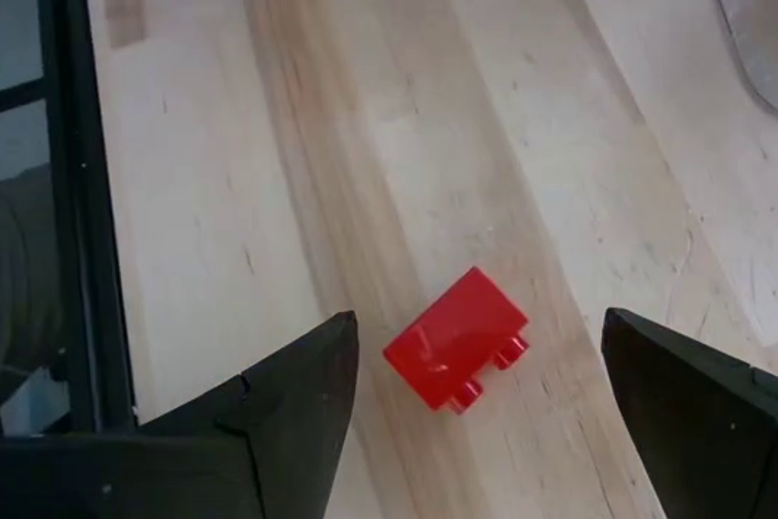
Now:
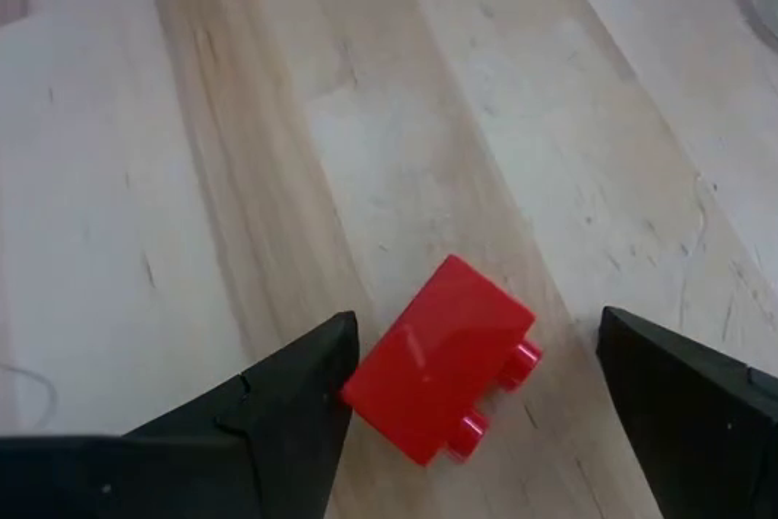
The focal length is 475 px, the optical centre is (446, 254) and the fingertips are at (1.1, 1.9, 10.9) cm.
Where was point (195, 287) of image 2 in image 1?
[286, 271]
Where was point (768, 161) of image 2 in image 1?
[747, 200]
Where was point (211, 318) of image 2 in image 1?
[295, 295]
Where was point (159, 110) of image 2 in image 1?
[255, 125]
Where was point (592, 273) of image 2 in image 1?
[600, 282]
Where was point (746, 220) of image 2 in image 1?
[725, 248]
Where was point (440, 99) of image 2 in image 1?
[485, 132]
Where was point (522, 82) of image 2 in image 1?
[553, 120]
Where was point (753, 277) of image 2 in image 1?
[727, 293]
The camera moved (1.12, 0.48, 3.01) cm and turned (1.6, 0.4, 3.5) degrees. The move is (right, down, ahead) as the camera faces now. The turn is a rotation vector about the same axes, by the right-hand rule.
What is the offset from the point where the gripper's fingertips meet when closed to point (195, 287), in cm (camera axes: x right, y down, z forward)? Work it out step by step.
Match in image 1: (286, 271)
Lens distortion: small
With the camera's turn undone = (286, 271) rotated by (-1.6, -0.4, -3.5) degrees = (284, 294)
Disparity in x = 284 - 195 = 89 px
Pixels from centre = 284 - 446 = -162 px
Depth = (focal length * move right - pixels from centre * move ahead) / disparity = (475 * 1.12 - (-162) * 3.01) / 89 = (532 - (-487.62)) / 89 = 1019.62 / 89 = 11.5 cm
Right of the camera = (x - centre x) * depth / focal length = (195 - 446) * 11.5 / 475 = -6.1 cm
Down from the camera = (y - centre y) * depth / focal length = (287 - 254) * 11.5 / 475 = 0.8 cm
From the fingertips = (right, down, depth) - fingertips = (-6.1, 0.8, 11.5) - (1.1, 1.9, 10.9) = (-7.2, -1.1, 0.6) cm
Would the fingertips close on that exact spot? no
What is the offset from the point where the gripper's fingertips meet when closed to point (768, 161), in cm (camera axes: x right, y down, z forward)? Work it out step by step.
Match in image 1: (747, 200)
Lens distortion: small
With the camera's turn undone = (747, 200) rotated by (-1.6, -0.4, -3.5) degrees = (738, 196)
Disparity in y = 196 - 161 = 35 px
Pixels from centre = 196 - 254 = -58 px
Depth = (focal length * move down - pixels from centre * move ahead) / disparity = (475 * 0.48 - (-58) * 3.01) / 35 = (228 - (-174.58)) / 35 = 402.58 / 35 = 11.5 cm
Right of the camera = (x - centre x) * depth / focal length = (768 - 446) * 11.5 / 475 = 7.8 cm
Down from the camera = (y - centre y) * depth / focal length = (161 - 254) * 11.5 / 475 = -2.3 cm
From the fingertips = (right, down, depth) - fingertips = (7.8, -2.3, 11.5) - (1.1, 1.9, 10.9) = (6.7, -4.2, 0.6) cm
Would the fingertips close on that exact spot? no
